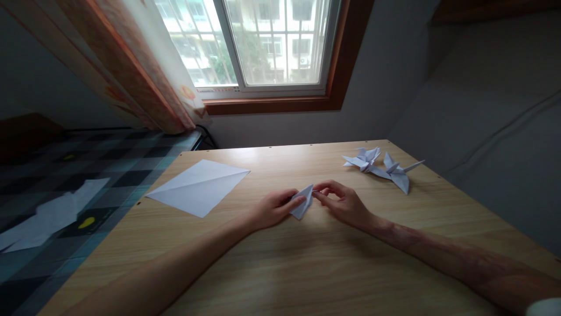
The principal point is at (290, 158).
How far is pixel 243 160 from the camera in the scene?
521 millimetres

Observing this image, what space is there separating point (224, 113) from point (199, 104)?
153mm

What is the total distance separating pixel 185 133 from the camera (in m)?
0.872

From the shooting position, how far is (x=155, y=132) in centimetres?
84.7

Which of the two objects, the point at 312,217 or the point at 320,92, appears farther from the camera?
the point at 320,92

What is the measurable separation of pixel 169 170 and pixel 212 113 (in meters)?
0.701

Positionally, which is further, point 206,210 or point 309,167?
point 309,167

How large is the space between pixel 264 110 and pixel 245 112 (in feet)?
0.437

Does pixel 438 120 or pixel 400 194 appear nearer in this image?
pixel 400 194

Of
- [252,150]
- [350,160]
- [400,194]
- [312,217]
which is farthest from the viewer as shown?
[252,150]

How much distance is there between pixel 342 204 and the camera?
11.68 inches

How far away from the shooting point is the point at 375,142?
0.625 m

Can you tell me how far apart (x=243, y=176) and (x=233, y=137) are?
0.821m

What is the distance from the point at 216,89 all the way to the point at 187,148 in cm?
55.0

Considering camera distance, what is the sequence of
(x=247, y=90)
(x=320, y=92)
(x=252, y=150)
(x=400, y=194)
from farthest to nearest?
(x=320, y=92)
(x=247, y=90)
(x=252, y=150)
(x=400, y=194)

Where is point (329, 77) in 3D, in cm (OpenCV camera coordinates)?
(25.1, -69.2, 90.1)

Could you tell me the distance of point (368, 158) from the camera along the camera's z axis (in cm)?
48.3

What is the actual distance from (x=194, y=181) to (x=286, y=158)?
314 millimetres

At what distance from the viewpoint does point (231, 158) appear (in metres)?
0.533

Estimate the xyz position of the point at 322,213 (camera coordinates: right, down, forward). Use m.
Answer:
(0.079, 0.181, 0.348)

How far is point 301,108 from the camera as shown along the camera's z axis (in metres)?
1.015

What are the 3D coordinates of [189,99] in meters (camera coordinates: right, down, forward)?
(-0.595, -0.463, 0.825)

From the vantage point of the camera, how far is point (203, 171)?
469 mm
